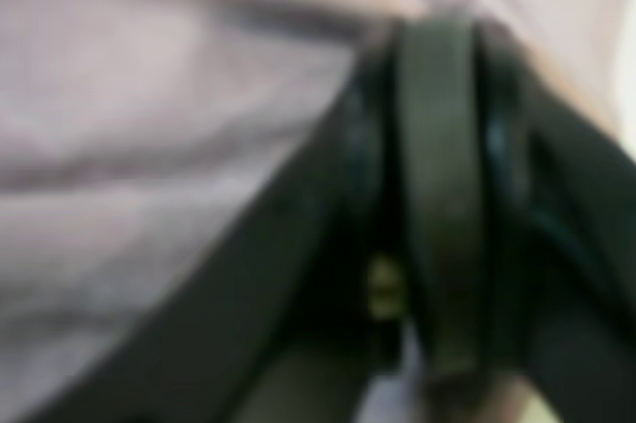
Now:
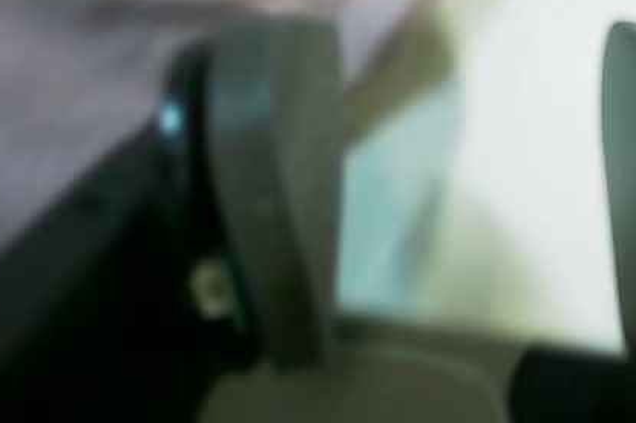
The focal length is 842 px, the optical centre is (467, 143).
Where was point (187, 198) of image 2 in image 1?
on the gripper
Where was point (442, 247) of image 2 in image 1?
out of view
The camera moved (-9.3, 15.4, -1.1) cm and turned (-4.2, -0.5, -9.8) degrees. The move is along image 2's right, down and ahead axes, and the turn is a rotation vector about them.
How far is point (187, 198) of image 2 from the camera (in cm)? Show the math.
Same point in image 1: it moves with the camera, so can't triangulate
Depth by eye ≈ 8.4 cm
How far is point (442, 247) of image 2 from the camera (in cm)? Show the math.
Same point in image 1: out of view, so can't triangulate
Depth by eye ≈ 16.2 cm
